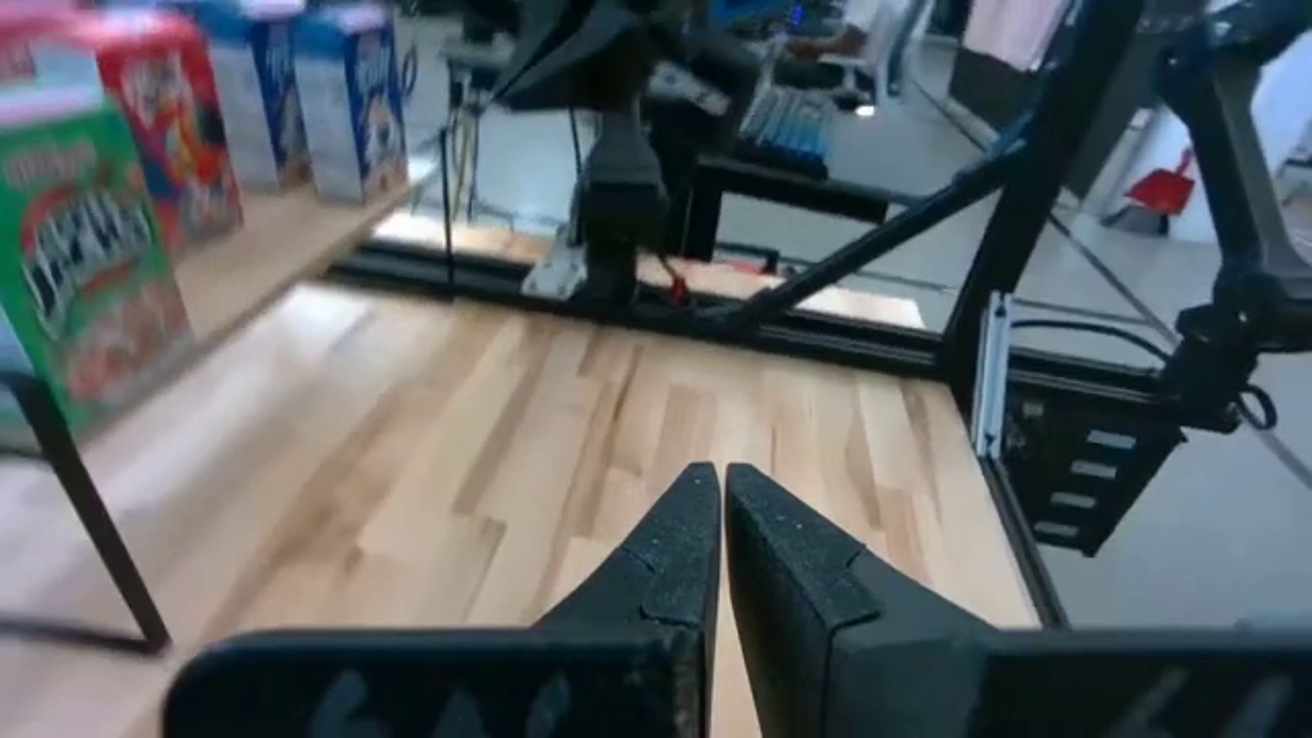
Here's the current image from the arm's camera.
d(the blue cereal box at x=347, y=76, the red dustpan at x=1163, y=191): 478 centimeters
